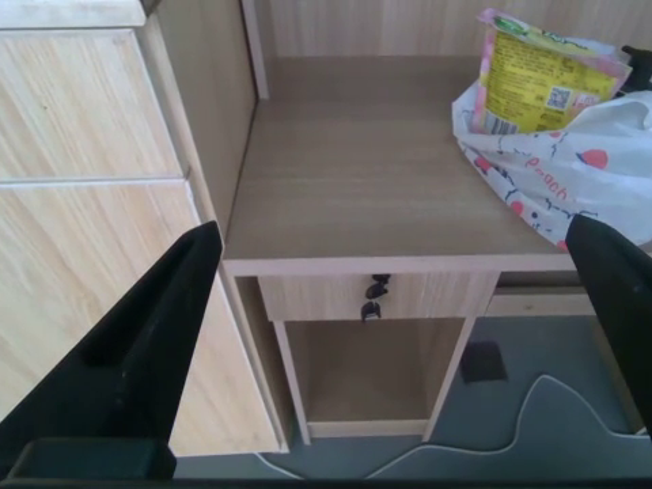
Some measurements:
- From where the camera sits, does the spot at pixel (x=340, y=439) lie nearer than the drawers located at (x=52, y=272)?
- No.
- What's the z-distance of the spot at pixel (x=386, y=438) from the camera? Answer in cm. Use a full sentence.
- Looking through the camera, the spot at pixel (x=386, y=438) is about 98.7 cm away.
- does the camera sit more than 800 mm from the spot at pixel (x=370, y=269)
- No.
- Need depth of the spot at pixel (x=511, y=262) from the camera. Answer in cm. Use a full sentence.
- From where the picture was taken, the spot at pixel (x=511, y=262) is about 47.0 cm away.
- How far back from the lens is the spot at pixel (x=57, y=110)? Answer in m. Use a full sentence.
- The spot at pixel (x=57, y=110) is at a depth of 0.349 m.
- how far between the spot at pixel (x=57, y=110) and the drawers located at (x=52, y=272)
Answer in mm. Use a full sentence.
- distance from the spot at pixel (x=57, y=110) to the drawers located at (x=52, y=272) is roughly 208 mm
